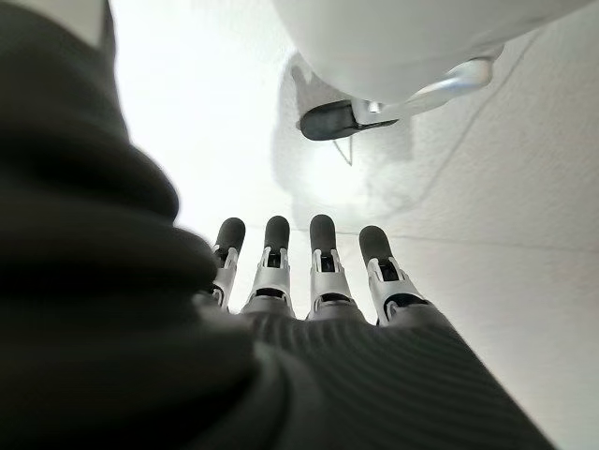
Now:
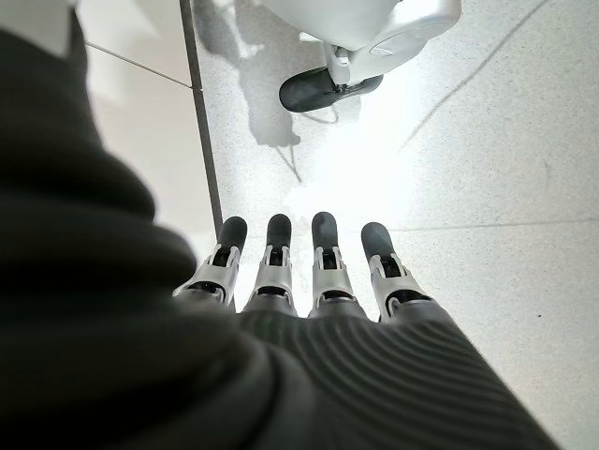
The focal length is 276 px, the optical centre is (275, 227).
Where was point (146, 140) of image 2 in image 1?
out of view
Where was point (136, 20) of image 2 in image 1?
out of view
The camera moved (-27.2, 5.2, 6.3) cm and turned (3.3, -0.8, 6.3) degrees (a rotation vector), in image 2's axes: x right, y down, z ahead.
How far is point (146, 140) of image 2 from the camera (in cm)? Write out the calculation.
Match in image 1: out of view, so can't triangulate
Depth ≈ 35.4 cm
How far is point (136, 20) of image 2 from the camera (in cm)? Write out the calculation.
Match in image 1: out of view, so can't triangulate
Depth ≈ 33.4 cm
